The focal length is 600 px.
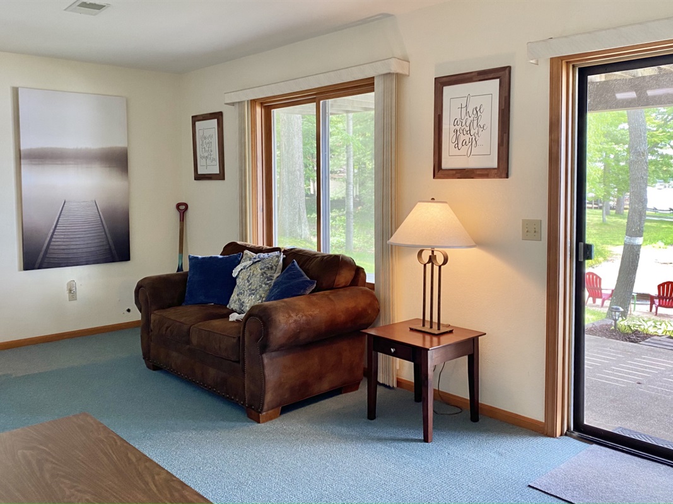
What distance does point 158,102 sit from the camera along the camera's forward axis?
5923 millimetres

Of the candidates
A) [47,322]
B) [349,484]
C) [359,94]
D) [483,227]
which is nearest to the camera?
[349,484]

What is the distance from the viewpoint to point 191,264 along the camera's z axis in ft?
14.9

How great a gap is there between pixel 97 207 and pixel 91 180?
0.83ft

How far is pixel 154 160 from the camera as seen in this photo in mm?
5938

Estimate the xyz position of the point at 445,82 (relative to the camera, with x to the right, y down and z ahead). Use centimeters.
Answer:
(66, -103, 363)

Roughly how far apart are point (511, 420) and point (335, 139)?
2.36 m

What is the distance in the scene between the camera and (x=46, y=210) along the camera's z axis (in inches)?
206

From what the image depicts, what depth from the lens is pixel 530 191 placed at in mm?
3267

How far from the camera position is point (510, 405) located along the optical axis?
11.2 feet

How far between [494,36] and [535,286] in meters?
1.42

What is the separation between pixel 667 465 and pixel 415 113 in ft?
7.82

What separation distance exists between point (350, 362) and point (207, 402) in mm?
929

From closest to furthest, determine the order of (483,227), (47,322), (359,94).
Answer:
(483,227) → (359,94) → (47,322)

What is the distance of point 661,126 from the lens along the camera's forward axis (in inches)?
114

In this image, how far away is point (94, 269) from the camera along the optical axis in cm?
559

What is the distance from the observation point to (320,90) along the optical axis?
4493 millimetres

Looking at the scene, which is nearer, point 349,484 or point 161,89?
point 349,484

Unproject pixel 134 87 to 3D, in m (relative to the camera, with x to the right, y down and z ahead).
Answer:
(-1.93, -1.57, 5.75)

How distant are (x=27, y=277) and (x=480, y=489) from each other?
168 inches

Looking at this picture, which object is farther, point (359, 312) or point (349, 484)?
point (359, 312)

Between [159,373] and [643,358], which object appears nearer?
[643,358]

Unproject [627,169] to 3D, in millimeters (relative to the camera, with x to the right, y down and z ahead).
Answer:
(1464, -418, 3023)
